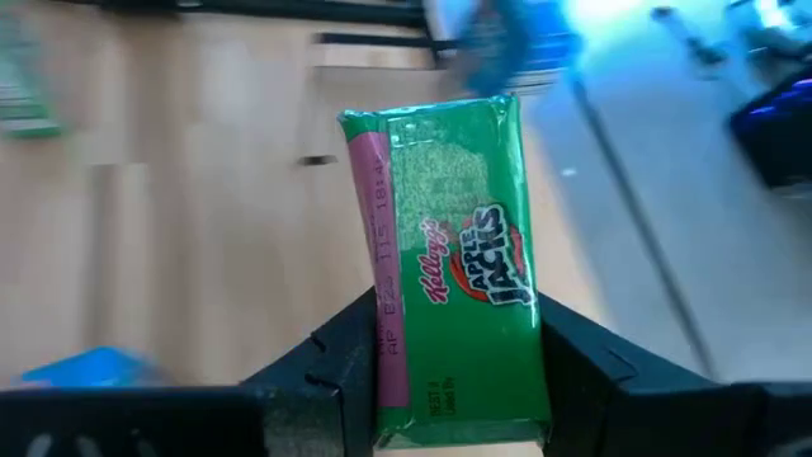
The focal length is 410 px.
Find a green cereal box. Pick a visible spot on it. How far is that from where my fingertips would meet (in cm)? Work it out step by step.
Where the fingertips would meet: pixel (453, 298), depth ≈ 10.9 cm
Green cereal box: pixel (453, 309), depth ≈ 8.0 cm
Forward = object depth − fingertip depth = 8.0 − 10.9 = -2.9 cm
Right of the fingertips ≈ -0.3 cm
Down from the fingertips ≈ -0.3 cm
Total distance = √(forward² + right² + down²) = √((-2.9)² + (-0.3)² + (-0.3)²) = 2.9 cm
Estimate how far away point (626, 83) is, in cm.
225.3
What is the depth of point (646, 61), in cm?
240.3
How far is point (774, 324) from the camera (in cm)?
183.5
